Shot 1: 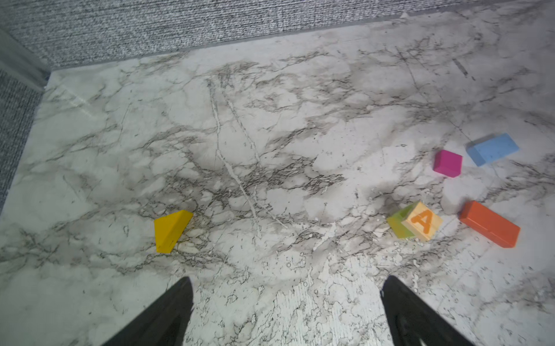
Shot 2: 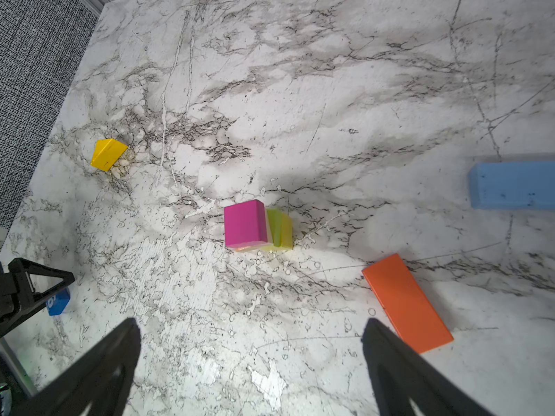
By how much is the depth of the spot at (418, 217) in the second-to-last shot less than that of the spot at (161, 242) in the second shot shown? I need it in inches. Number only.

2.8

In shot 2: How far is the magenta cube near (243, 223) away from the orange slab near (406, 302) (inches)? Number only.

5.1

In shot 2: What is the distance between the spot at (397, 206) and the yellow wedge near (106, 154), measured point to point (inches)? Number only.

16.2

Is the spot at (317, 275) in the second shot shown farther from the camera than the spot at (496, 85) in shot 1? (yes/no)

No.

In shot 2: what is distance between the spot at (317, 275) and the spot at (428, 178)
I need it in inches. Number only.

4.7

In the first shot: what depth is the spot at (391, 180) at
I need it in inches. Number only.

11.7

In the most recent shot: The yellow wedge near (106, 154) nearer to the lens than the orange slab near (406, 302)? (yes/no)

No.

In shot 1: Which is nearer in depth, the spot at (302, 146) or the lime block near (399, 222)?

lime block near (399, 222)

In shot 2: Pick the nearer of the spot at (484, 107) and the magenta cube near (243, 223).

magenta cube near (243, 223)

